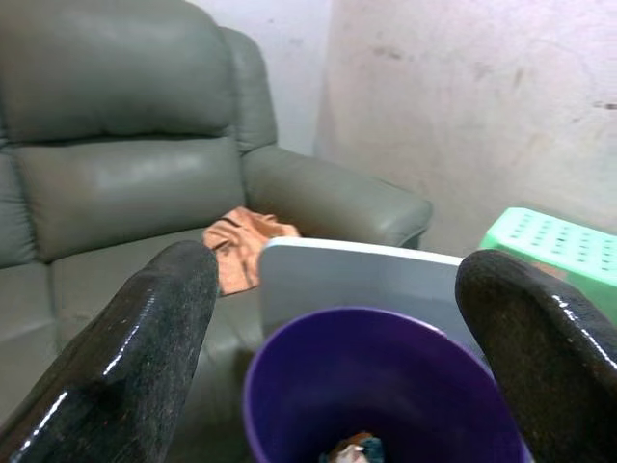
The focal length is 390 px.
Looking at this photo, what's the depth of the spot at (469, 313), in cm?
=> The camera is 9.6 cm from the spot at (469, 313).
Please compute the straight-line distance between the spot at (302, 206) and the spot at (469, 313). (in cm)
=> ~85.6 cm
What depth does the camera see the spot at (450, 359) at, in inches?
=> Roughly 19.2 in from the viewpoint.
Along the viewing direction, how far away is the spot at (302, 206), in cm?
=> I'd estimate 94.6 cm.
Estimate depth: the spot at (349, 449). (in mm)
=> 552 mm, roughly.
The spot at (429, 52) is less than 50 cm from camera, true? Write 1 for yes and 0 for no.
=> 0
